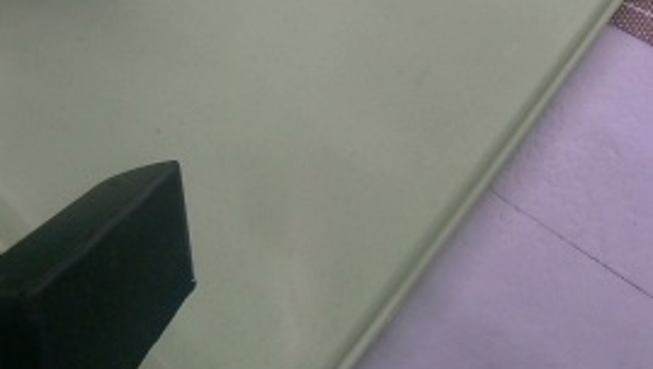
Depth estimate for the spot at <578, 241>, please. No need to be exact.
about 17 cm

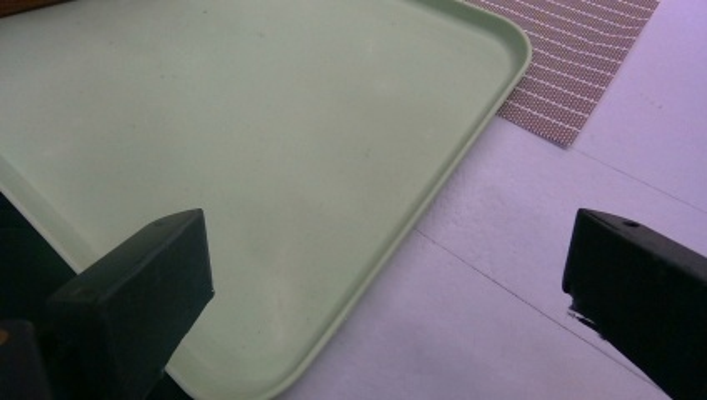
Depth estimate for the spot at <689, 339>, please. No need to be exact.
about 6 cm

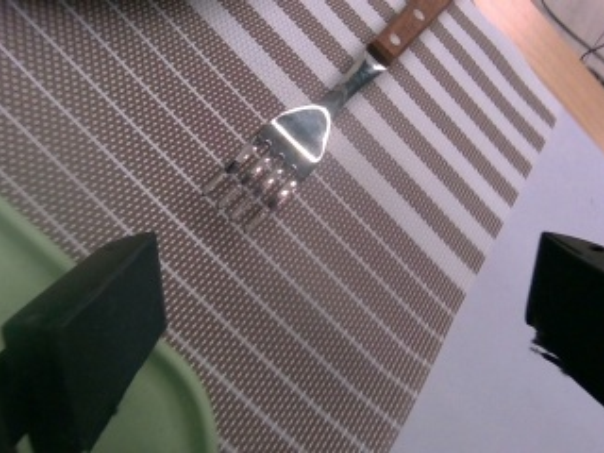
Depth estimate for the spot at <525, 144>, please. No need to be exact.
about 21 cm

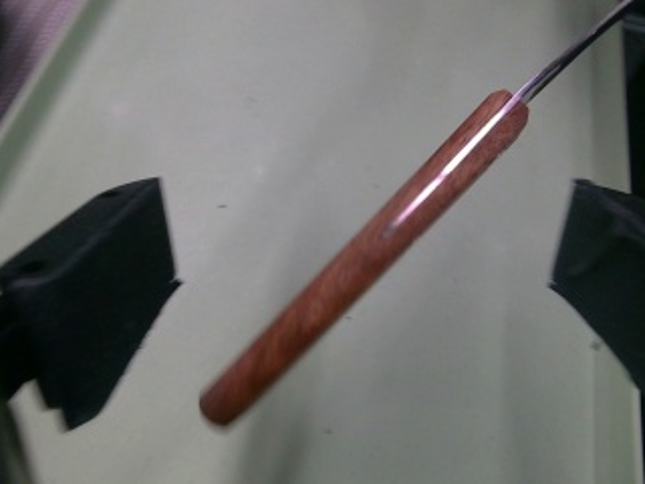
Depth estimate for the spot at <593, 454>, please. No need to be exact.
about 16 cm

